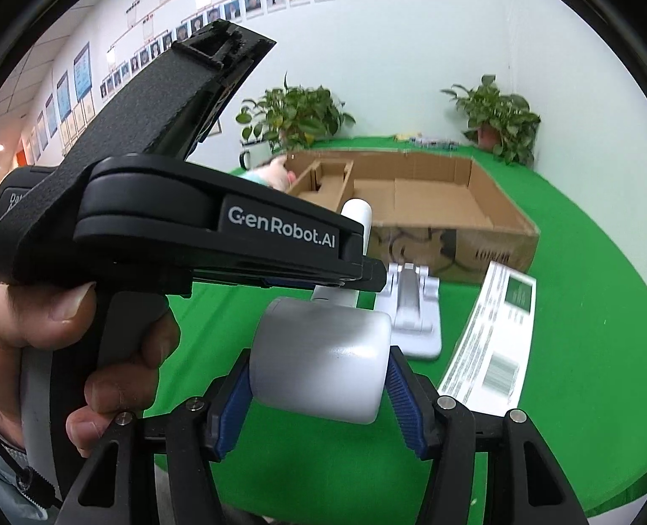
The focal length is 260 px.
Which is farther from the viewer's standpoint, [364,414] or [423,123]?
[423,123]

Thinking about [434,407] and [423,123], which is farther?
[423,123]

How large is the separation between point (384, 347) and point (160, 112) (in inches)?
4.48

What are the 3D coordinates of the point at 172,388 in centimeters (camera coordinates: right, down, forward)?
(-14.3, 11.6, 19.2)

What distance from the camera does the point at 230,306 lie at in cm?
27.9

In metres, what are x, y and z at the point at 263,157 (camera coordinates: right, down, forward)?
(-0.166, -0.298, 0.675)

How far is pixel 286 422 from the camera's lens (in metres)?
0.167

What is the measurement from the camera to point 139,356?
0.071 metres

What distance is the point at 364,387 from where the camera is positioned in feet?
0.312

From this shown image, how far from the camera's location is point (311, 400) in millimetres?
97

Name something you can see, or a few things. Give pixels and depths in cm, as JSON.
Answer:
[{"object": "white folding stand", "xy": [412, 316], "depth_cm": 21.2}, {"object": "cardboard box", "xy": [426, 211], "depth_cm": 41.1}]

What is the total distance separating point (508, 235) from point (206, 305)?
0.350 m

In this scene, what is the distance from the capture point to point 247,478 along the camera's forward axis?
129 mm

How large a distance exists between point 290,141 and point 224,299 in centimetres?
91.0

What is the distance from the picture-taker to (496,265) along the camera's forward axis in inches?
9.31

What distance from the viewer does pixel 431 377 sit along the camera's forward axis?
18.5cm

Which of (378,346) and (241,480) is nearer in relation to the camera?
(378,346)
